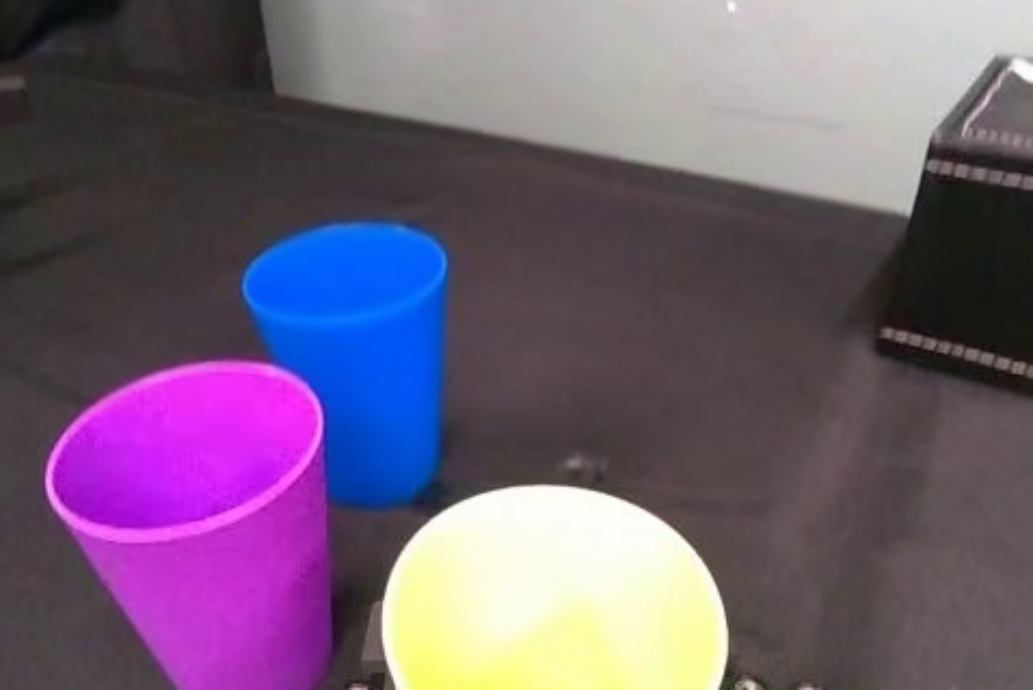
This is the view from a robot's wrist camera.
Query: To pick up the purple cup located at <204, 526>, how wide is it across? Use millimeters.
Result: roughly 56 mm
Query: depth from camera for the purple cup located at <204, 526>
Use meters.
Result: roughly 0.176 m
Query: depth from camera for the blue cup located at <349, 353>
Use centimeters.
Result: roughly 24.8 cm
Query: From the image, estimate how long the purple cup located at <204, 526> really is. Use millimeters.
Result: roughly 91 mm
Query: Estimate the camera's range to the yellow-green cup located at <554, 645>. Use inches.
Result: roughly 7.1 in
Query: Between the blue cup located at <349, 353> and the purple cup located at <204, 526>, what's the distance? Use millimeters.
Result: roughly 83 mm
